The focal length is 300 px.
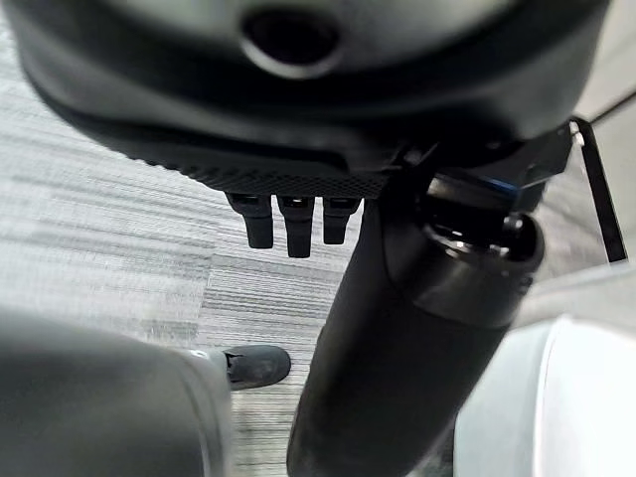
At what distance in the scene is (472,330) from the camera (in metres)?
0.063

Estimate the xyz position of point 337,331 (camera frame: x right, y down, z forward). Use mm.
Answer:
(1, 21, 79)

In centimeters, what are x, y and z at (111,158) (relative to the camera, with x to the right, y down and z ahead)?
(-41.3, -17.1, 56.6)

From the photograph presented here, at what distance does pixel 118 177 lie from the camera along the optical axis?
56.1 cm

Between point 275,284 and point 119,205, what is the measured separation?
0.316 meters

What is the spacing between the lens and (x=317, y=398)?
9.1cm

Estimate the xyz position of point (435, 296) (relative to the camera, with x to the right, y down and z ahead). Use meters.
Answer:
(0.021, 0.009, 0.061)

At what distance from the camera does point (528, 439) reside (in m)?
0.311

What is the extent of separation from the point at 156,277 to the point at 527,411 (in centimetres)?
57.2

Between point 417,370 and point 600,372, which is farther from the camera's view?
point 600,372

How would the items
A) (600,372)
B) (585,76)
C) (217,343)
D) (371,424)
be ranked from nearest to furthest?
(585,76) < (371,424) < (600,372) < (217,343)

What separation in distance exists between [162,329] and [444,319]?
1.843 feet

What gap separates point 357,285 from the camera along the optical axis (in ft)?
0.237

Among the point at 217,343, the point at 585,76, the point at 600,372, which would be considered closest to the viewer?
the point at 585,76

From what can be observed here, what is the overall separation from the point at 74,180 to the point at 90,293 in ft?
0.689

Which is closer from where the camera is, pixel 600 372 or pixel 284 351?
pixel 600 372

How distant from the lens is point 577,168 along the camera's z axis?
92.7 centimetres

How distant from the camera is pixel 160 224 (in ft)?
1.827

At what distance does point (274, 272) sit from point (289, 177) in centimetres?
52.8

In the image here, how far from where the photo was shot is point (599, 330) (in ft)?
0.982

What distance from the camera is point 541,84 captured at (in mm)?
49

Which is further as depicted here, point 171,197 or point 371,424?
point 171,197

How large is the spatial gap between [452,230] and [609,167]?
4.093 feet
